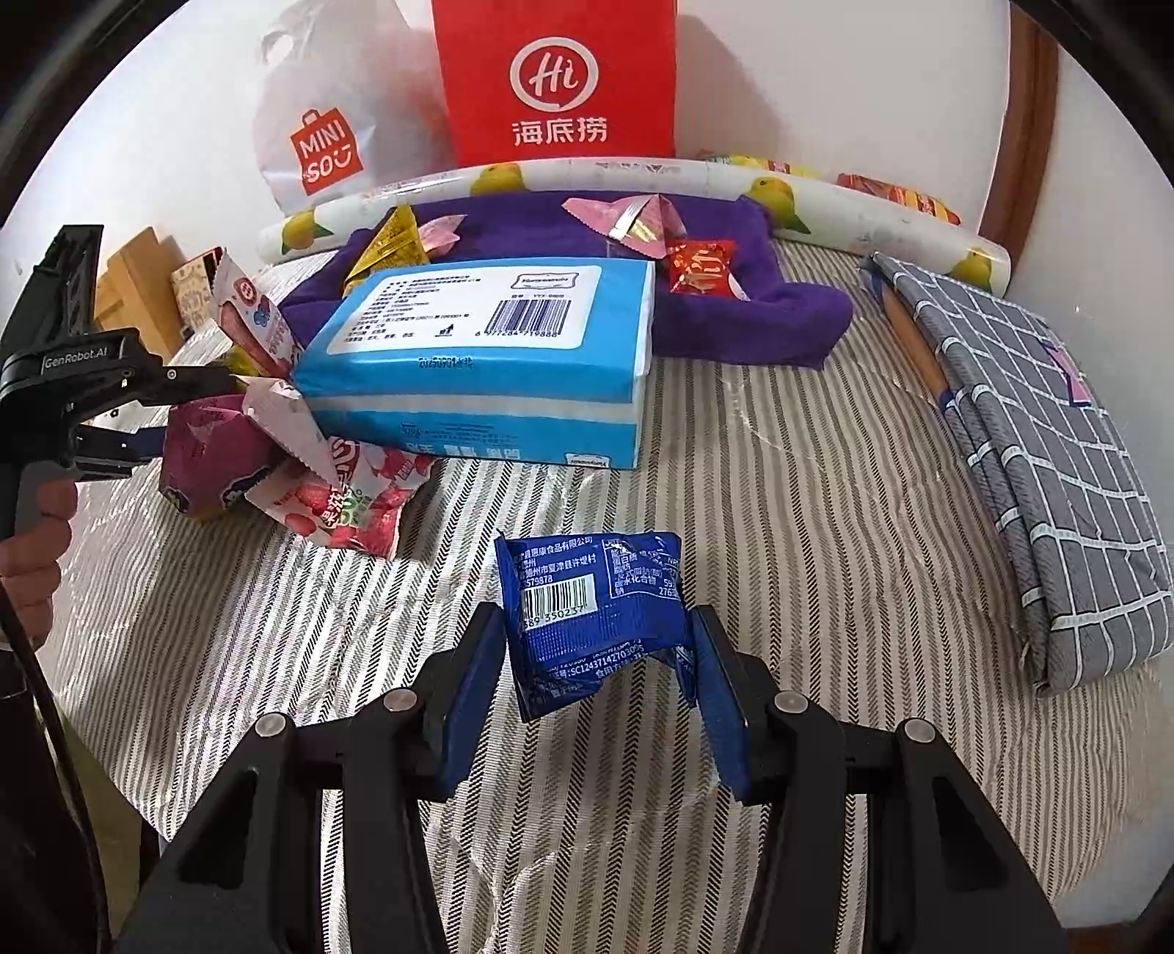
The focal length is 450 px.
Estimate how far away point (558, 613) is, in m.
0.110
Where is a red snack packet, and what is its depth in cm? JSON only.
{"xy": [698, 263], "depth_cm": 24.9}
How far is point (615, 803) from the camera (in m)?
0.118
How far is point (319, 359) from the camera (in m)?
0.165
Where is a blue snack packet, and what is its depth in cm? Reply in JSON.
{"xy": [593, 604], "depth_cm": 11.0}
